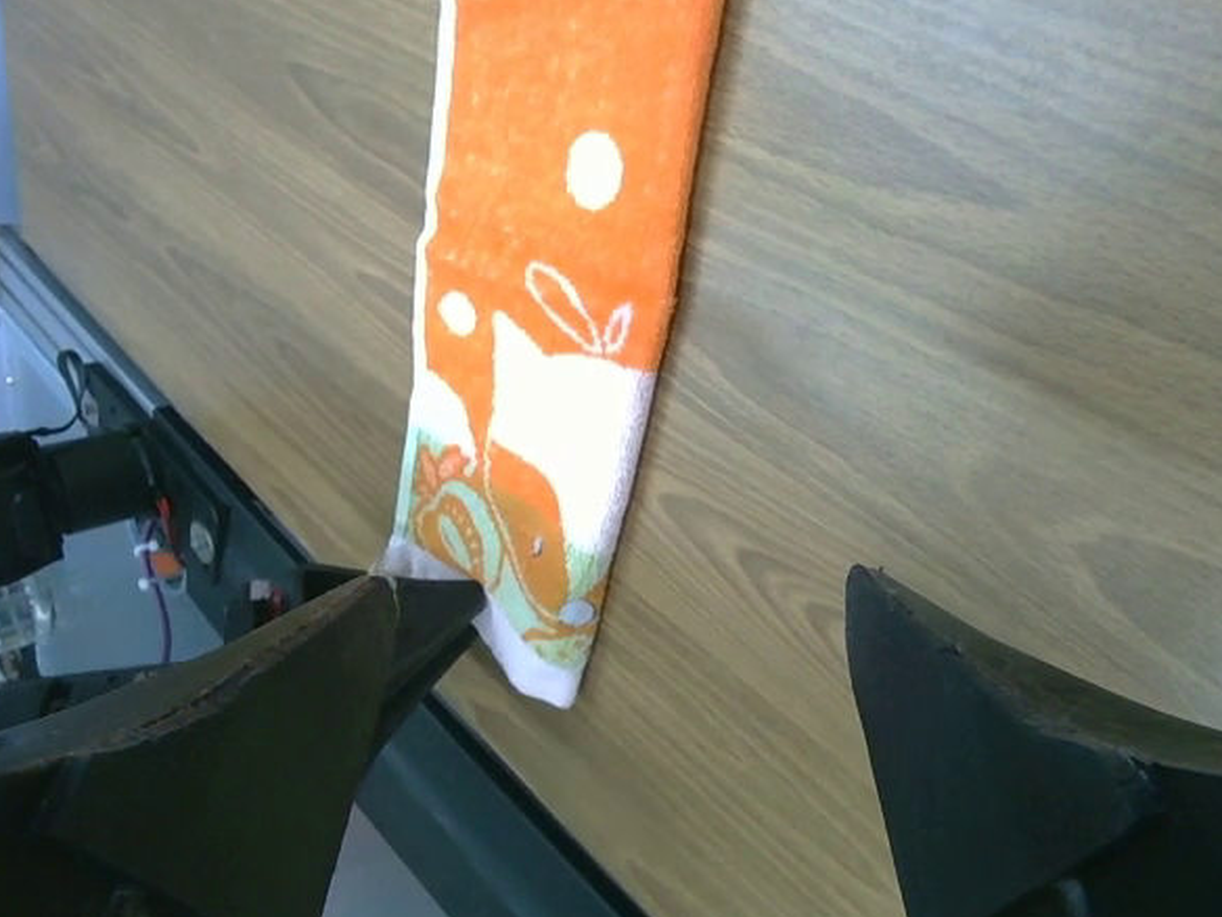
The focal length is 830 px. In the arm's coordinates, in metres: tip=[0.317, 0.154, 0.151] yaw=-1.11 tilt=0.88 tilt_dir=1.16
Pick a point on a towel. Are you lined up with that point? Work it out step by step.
Towel: at (570, 95)
Spot straight below the gripper: (889, 467)
Gap right in the image ≈ -0.109 m
Gap up in the image ≈ 0.113 m
Image right, in the arm's axes = (cos(yaw), sin(yaw)) = (cos(-1.11), sin(-1.11)) = (0.445, -0.896)
Image up, in the arm's axes = (-sin(yaw), cos(yaw)) = (0.896, 0.445)
Move = gap right × image right + gap up × image up = -0.109 × (0.445, -0.896) + 0.113 × (0.896, 0.445) = (0.053, 0.148) m
New position = tip + move = (0.317, 0.154) + (0.053, 0.148) = (0.370, 0.302) m
Length of the move = √(0.053² + 0.148²) = 0.157 m
Lined up (within 0.02 m)? 0.157 ≥ 0.02, so no
